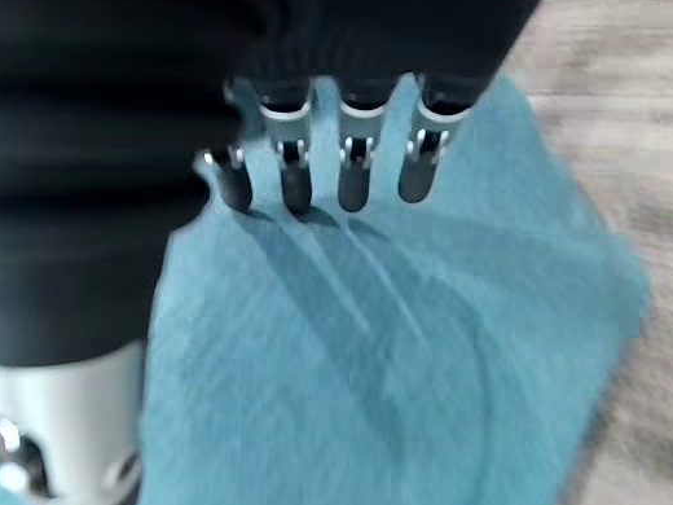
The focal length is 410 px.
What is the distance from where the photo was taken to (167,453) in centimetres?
15.3

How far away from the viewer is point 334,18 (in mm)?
69

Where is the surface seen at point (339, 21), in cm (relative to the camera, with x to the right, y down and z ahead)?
(0.0, -3.8, 6.9)

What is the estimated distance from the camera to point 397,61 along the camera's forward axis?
0.080 metres

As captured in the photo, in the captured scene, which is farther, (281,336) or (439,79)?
(281,336)

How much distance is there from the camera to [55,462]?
0.061 metres

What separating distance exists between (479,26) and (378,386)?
0.149 meters

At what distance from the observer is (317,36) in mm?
72

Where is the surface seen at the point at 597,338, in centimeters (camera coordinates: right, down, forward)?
(14.0, 4.6, 22.0)

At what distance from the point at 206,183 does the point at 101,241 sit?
0.063ft

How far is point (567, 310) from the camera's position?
0.714 ft

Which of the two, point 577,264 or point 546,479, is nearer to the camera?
point 546,479

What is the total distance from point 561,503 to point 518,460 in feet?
0.322

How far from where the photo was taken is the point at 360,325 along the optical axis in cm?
18.9

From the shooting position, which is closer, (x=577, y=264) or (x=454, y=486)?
(x=454, y=486)

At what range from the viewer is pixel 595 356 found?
0.714 ft

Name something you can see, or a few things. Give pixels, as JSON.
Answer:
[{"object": "blue cushion", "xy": [390, 370]}]
